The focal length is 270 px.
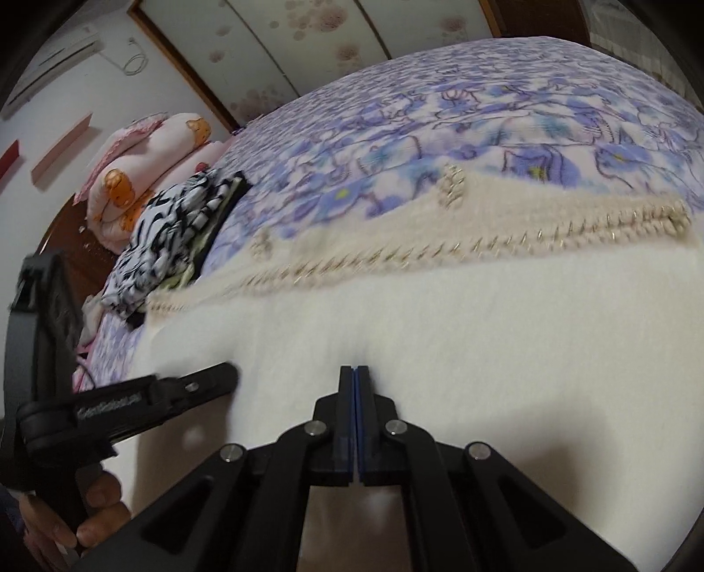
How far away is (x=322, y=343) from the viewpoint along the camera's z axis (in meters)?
0.14

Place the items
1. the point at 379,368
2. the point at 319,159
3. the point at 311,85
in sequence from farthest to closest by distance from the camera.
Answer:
the point at 311,85 > the point at 319,159 > the point at 379,368

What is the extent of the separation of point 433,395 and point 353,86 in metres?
0.91

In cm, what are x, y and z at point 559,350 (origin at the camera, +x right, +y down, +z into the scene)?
(9.1, 2.1, 9.2)

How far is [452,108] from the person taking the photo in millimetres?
278

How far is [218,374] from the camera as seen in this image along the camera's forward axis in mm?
145

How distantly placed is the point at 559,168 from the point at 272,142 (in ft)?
2.33

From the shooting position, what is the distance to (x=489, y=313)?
11.7cm

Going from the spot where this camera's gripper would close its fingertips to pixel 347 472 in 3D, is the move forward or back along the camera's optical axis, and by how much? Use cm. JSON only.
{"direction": "back", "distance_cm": 6.5}

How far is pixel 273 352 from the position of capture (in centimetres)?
15.5

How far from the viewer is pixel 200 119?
0.89 meters

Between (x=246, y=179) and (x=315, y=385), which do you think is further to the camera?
(x=246, y=179)

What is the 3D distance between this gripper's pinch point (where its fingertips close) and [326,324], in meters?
0.03

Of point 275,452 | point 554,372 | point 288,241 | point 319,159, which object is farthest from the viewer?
point 319,159

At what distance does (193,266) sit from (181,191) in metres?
0.17

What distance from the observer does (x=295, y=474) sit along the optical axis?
57 millimetres

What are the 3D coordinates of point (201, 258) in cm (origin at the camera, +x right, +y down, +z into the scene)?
(-22.4, -6.6, 35.3)

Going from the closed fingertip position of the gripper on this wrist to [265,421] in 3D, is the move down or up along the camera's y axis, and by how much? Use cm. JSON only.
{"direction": "down", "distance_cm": 2.8}

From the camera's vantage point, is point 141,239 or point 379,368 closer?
point 379,368

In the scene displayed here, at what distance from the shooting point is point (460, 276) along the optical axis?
0.440ft

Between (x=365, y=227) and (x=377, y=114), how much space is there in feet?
0.99

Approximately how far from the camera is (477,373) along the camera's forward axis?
0.348 feet

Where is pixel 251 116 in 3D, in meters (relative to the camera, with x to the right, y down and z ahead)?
(-0.837, -1.544, 1.741)

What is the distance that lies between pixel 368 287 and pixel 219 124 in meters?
2.44

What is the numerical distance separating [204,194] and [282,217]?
0.21 m

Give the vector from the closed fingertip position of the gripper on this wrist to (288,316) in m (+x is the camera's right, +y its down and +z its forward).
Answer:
(-0.041, -0.028, 0.034)

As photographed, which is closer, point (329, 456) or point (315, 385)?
point (329, 456)
